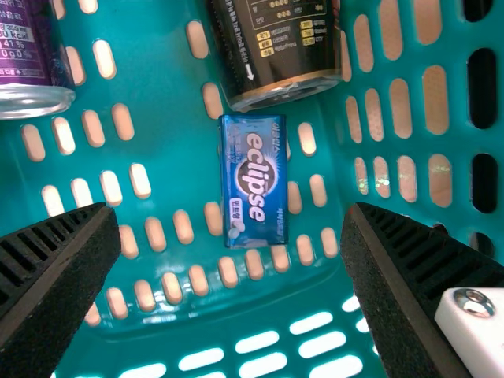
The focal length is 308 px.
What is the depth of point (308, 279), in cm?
21.1
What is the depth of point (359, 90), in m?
0.157
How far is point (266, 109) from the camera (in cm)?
19.0
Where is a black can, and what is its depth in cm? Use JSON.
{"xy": [279, 42], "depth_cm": 13.1}
